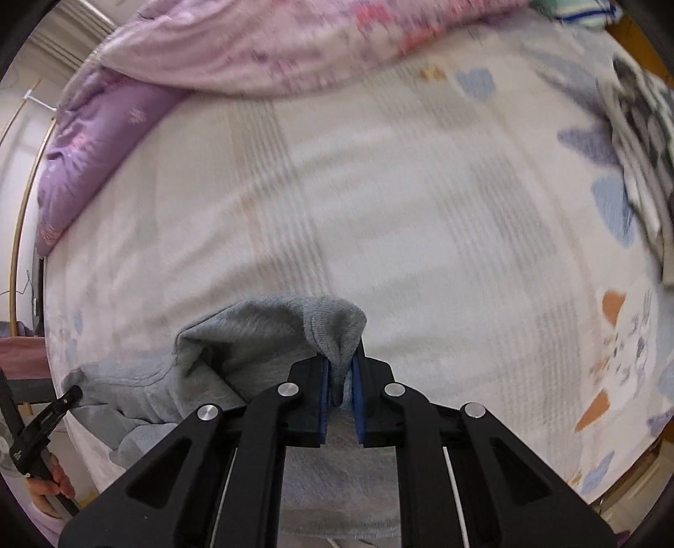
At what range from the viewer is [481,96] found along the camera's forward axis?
7.76 inches

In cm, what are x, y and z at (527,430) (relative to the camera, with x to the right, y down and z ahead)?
(16.6, 13.3, 15.0)

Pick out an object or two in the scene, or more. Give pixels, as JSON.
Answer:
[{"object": "black-and-white patterned garment", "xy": [640, 143]}, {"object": "grey sweatshirt", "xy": [236, 345]}]

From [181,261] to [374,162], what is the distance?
0.752 ft

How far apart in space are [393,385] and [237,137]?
30.4cm

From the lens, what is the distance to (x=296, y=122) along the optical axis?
0.246 m

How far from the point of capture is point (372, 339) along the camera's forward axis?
0.197m

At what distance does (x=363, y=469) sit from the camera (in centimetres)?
17.0

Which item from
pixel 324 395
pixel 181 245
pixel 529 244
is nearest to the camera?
pixel 324 395

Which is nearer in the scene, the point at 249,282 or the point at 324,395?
the point at 324,395

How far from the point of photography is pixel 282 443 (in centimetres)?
6.5

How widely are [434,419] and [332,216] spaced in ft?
0.606

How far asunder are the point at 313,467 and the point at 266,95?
0.406 metres

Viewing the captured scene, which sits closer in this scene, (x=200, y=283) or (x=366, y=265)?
(x=366, y=265)

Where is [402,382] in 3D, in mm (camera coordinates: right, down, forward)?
(49, 79, 180)

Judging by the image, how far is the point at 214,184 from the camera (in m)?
0.261

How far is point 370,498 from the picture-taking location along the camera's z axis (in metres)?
0.164

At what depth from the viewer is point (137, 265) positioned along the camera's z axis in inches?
11.10
